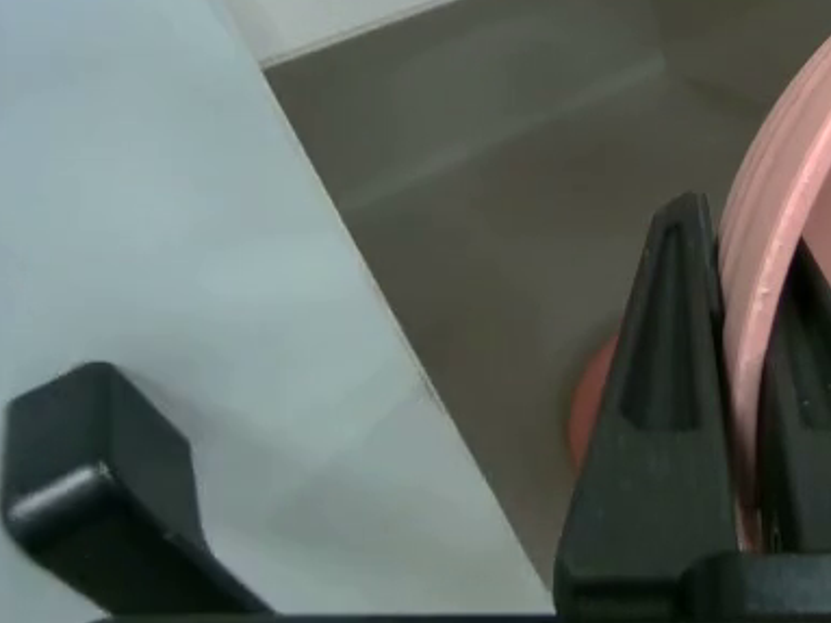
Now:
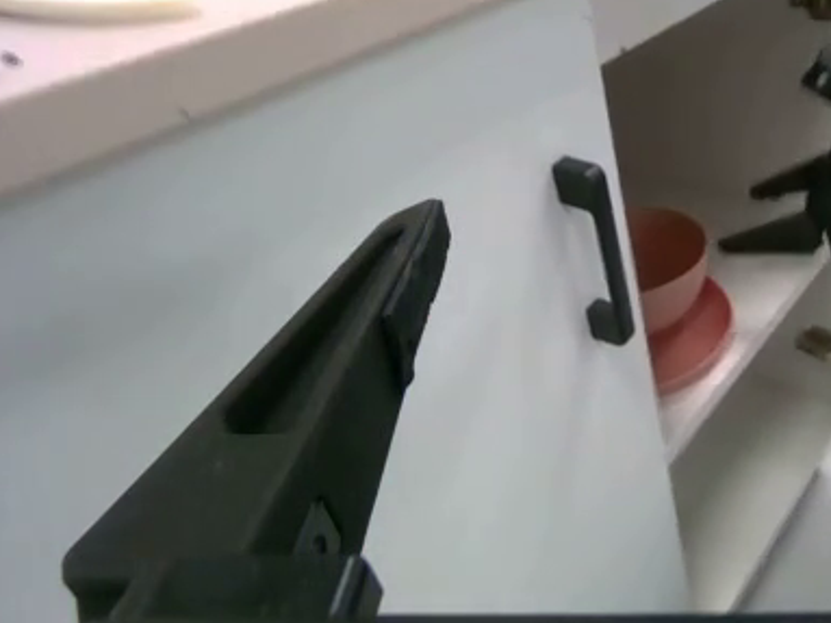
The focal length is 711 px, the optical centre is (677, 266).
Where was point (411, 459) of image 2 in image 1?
out of view
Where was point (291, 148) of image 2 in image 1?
out of view
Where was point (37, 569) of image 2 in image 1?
out of view
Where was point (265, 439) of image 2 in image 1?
on the gripper
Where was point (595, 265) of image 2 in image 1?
out of view
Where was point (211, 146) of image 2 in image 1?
out of view
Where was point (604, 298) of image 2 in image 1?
out of view
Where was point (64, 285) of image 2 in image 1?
out of view
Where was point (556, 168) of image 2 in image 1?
out of view
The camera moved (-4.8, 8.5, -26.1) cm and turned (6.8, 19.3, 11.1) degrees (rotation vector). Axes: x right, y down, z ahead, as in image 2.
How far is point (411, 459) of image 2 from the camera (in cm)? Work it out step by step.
In image 1: out of view, so can't triangulate
Depth ≈ 25.3 cm
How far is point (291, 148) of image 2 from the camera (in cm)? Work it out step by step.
In image 1: out of view, so can't triangulate
Depth ≈ 18.9 cm
